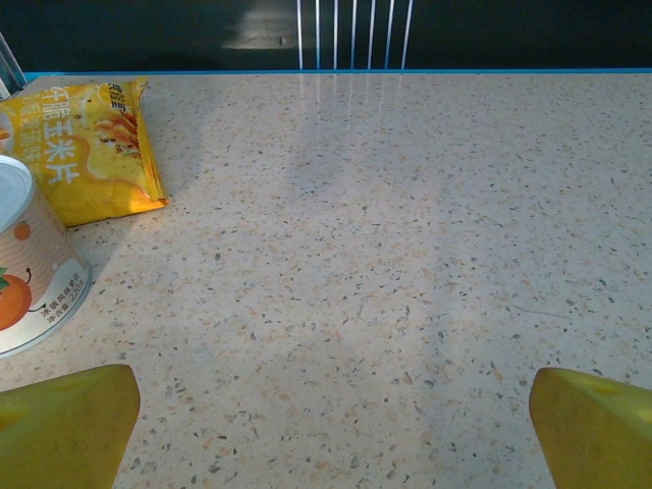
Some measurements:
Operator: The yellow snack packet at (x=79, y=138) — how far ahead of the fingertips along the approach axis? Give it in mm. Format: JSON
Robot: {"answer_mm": 178}
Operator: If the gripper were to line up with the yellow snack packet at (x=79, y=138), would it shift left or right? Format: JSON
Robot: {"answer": "left"}
